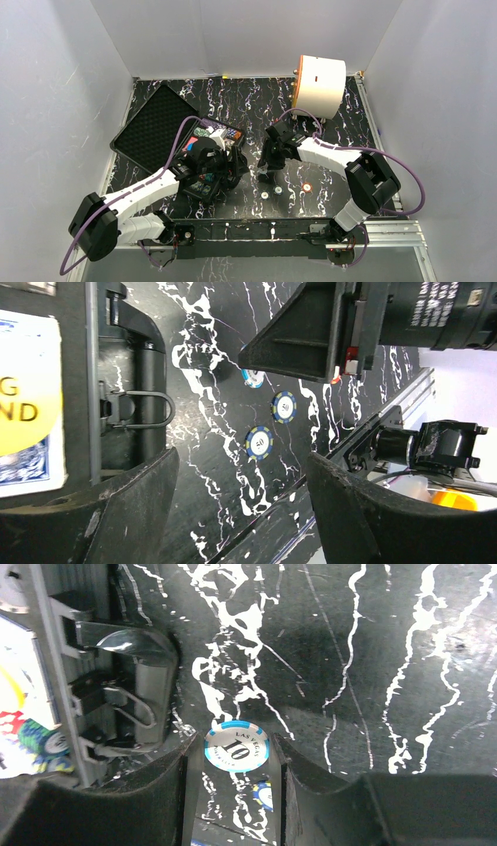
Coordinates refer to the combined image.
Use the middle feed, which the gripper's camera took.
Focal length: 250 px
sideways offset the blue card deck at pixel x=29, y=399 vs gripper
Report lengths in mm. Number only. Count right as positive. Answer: -95
